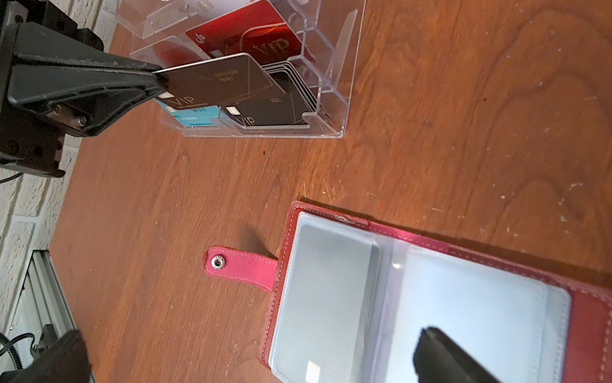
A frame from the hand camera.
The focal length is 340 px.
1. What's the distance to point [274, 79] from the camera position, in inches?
8.1
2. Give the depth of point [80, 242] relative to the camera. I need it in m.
0.487
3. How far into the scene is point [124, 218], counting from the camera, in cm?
40.7
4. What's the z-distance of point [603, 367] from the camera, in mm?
146
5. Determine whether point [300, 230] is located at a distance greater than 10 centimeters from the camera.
yes
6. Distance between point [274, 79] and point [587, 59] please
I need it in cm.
14.5
